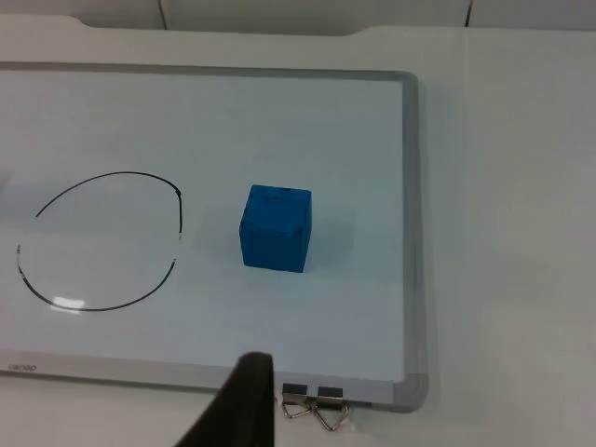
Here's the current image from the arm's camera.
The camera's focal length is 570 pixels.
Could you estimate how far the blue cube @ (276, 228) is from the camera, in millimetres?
427 mm
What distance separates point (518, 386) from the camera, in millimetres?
399 mm
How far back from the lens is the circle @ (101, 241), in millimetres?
497 mm
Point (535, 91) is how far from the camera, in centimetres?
61.1 cm
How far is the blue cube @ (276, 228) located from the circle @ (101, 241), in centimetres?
16.9 cm
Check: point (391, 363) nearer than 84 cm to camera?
Yes
